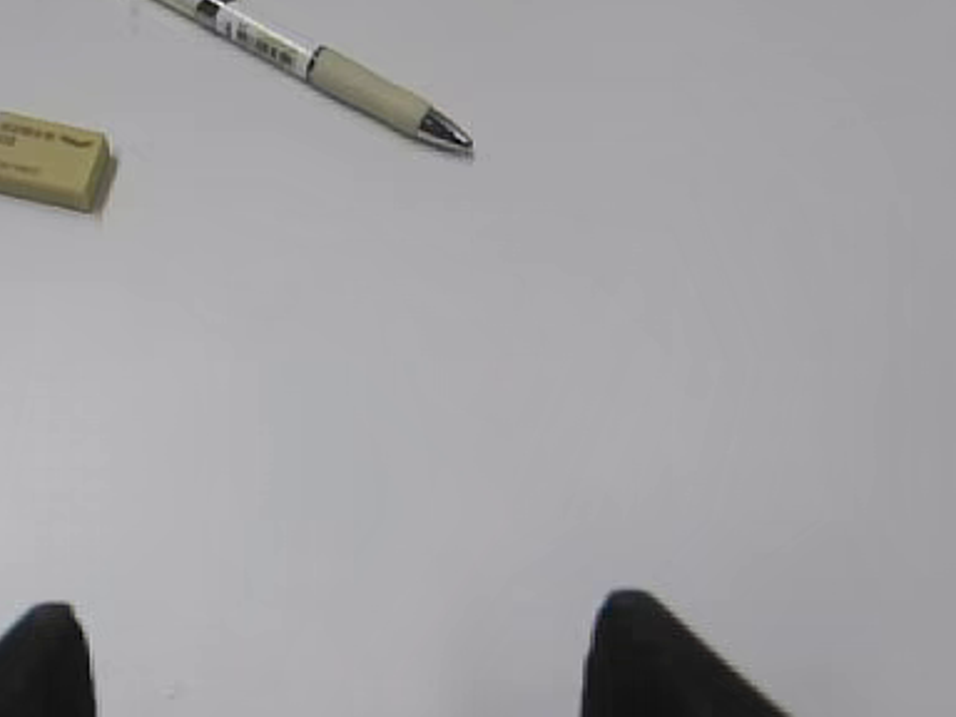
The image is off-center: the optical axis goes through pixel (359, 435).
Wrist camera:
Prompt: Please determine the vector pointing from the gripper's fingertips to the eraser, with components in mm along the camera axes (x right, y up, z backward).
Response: (-91, 104, -228)

